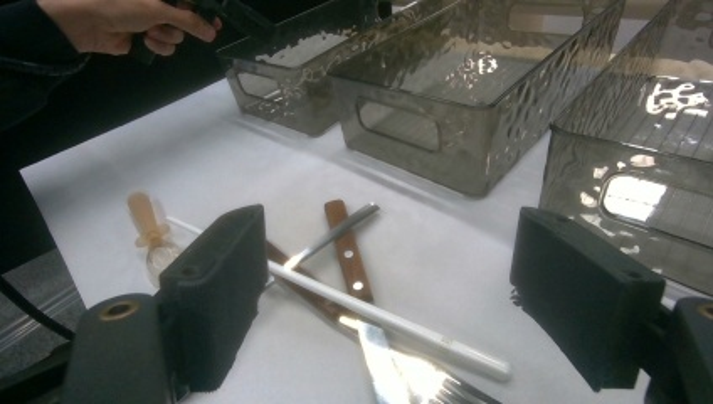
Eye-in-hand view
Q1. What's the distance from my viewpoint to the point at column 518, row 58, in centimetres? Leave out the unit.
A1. 44.5

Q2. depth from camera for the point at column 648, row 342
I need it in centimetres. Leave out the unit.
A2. 6.7

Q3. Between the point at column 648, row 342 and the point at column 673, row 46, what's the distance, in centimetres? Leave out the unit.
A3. 40.1

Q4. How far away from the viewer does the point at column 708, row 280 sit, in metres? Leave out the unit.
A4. 0.183

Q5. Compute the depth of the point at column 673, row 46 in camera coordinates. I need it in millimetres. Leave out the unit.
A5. 338

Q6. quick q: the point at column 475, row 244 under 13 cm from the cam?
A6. no

